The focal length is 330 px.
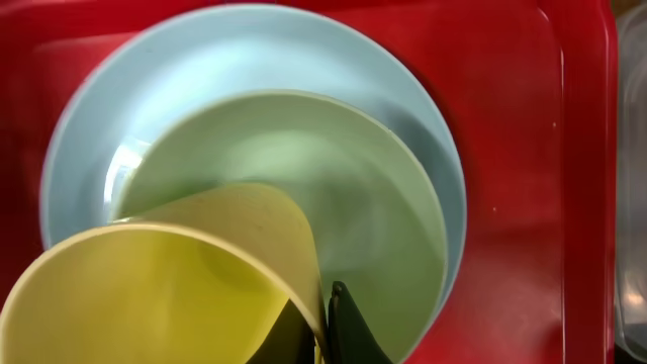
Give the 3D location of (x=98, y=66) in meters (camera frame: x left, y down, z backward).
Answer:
(0.104, -0.053, -0.149)

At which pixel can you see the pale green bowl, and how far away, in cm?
(374,203), 15.6 cm

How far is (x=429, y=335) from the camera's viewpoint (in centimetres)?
17.6

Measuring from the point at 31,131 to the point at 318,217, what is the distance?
5.51 inches

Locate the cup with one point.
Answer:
(153,294)

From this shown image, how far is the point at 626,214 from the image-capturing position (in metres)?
0.171

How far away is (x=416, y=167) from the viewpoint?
0.148 m

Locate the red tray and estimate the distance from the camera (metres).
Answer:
(526,203), 0.168 metres

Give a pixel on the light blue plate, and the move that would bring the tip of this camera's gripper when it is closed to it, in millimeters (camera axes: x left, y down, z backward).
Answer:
[254,51], offset (30, -92, -49)

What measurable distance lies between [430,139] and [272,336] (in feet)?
0.396

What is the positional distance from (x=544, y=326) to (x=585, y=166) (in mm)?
89

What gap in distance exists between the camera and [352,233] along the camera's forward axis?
0.161 metres

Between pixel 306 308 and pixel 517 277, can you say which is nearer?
pixel 306 308

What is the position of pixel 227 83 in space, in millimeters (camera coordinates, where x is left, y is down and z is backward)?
(44, -45, -148)

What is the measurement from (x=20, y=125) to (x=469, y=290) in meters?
0.234

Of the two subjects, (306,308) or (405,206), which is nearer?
(306,308)

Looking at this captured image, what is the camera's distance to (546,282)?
175 millimetres

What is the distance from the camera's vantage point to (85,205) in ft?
0.495

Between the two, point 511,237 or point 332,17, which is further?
point 511,237

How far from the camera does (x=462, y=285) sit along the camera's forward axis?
17.3cm

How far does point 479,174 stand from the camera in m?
0.164
